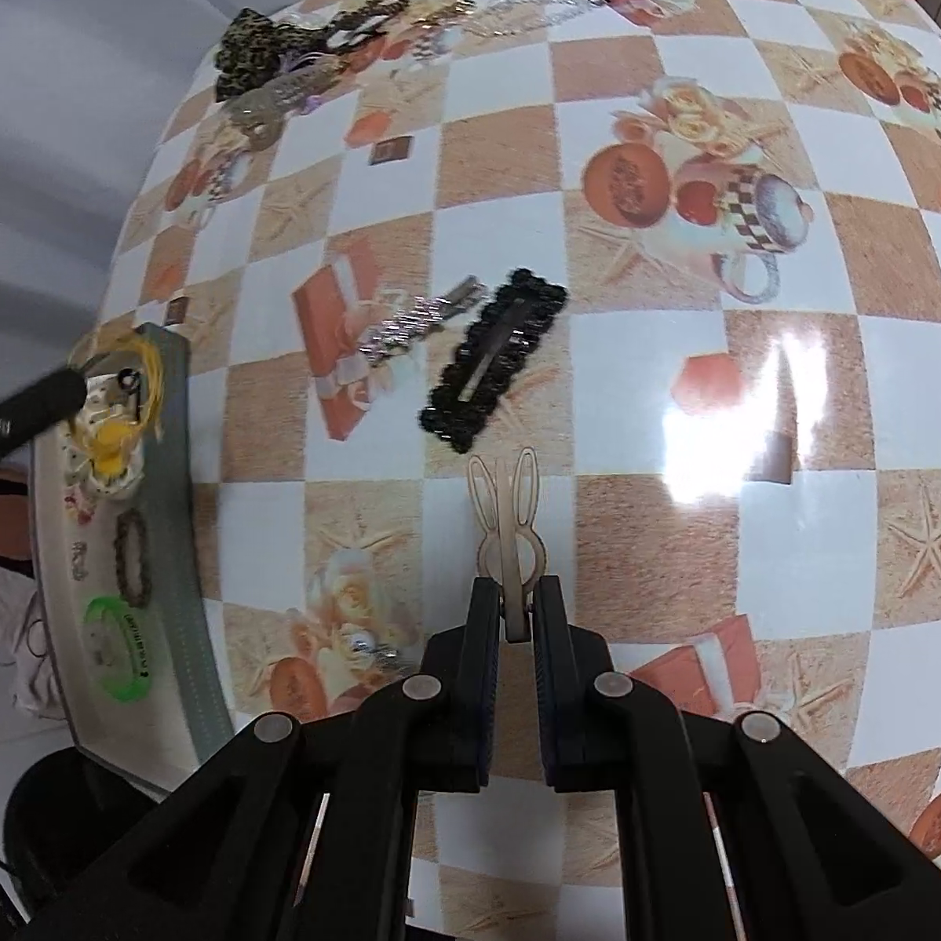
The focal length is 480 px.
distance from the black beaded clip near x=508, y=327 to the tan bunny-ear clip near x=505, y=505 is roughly 3.5 inches
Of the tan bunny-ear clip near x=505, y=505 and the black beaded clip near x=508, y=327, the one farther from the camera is the black beaded clip.
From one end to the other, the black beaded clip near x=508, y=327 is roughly 3.1 inches.
